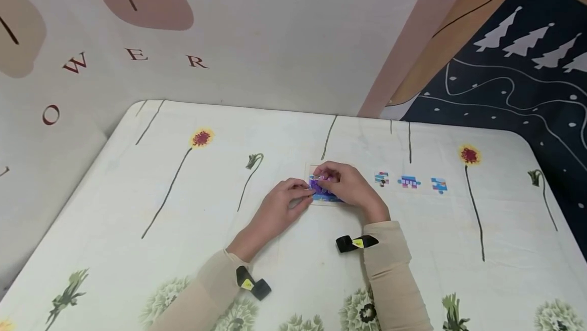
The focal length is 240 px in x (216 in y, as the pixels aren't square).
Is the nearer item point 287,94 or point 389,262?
point 389,262

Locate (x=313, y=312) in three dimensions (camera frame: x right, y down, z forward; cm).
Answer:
(3.3, 26.6, 39.2)

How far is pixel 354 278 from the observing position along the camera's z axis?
0.418 metres

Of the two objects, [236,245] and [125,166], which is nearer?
[236,245]

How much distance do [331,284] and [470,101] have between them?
51.3cm

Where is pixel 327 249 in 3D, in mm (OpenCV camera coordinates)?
(65, 172, 445)

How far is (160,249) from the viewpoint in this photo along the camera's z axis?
446 mm

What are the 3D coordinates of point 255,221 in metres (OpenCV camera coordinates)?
(-0.065, 0.108, 0.418)

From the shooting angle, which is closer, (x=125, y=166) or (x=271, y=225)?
(x=271, y=225)

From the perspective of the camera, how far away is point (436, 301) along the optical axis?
1.301 ft

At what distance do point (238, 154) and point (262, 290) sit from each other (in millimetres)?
305

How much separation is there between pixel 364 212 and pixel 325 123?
0.907 ft

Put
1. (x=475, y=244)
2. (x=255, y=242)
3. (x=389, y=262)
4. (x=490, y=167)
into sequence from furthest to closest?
(x=490, y=167) → (x=475, y=244) → (x=255, y=242) → (x=389, y=262)

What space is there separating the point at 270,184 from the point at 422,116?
409mm

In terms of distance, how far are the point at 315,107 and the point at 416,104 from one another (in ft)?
0.776

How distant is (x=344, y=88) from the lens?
50.9cm

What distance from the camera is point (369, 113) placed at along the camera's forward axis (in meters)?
0.581

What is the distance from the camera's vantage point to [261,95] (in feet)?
1.827

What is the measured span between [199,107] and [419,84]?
52.2 cm

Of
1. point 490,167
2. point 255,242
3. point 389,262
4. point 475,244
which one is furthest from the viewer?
point 490,167

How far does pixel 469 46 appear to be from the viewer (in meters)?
0.392

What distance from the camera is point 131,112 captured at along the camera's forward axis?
1.981 ft

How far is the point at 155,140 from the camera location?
0.561m
